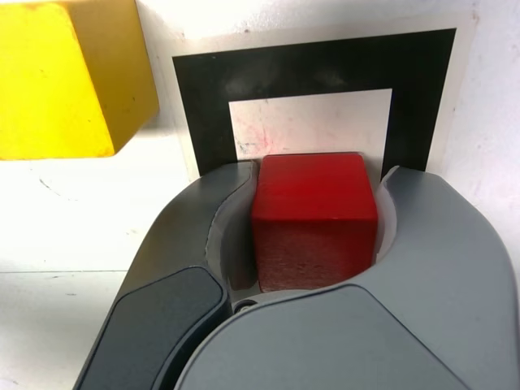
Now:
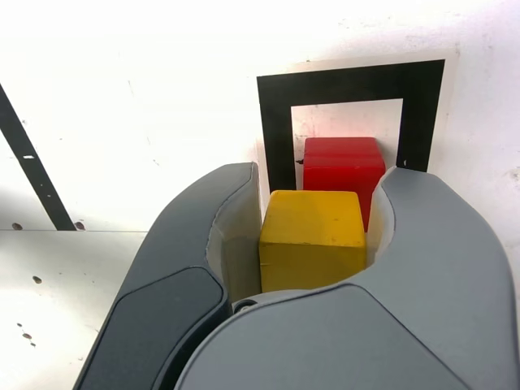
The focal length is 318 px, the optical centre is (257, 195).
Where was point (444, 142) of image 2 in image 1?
[446, 150]
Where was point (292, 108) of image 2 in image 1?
[232, 105]
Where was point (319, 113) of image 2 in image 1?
[271, 111]
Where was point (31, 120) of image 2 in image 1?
out of view
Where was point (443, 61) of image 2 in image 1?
[453, 31]
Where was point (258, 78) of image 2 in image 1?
[175, 59]
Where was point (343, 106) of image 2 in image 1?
[305, 100]
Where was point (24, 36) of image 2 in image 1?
out of view
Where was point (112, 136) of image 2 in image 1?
out of view
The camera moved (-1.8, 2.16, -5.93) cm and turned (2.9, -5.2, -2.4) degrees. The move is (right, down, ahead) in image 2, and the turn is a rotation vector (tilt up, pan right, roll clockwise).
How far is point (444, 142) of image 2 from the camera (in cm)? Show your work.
In image 1: (446, 150)
Lens distortion: small
Without the rotation = (446, 150) rotated by (-2.9, 5.2, 2.4) degrees = (488, 173)
Shift in x = 488 - 444 = 44 px
Pixels from centre = 488 - 257 = 231 px
Depth = (focal length * move right - pixels from centre * move ahead) / shift = (318 * (-1.8) - 231 * (-5.93)) / 44 = (-572.4 - (-1369.83)) / 44 = 797.43 / 44 = 18.1 cm
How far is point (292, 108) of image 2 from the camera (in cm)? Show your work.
In image 1: (232, 105)
Lens distortion: small
Without the rotation = (232, 105) rotated by (-2.9, 5.2, 2.4) degrees = (264, 122)
Shift in x = 264 - 292 = -28 px
Pixels from centre = 264 - 257 = 7 px
Depth = (focal length * move right - pixels from centre * move ahead) / shift = (318 * (-1.8) - 7 * (-5.93)) / (-28) = (-572.4 - (-41.51)) / (-28) = -530.89 / (-28) = 19.0 cm
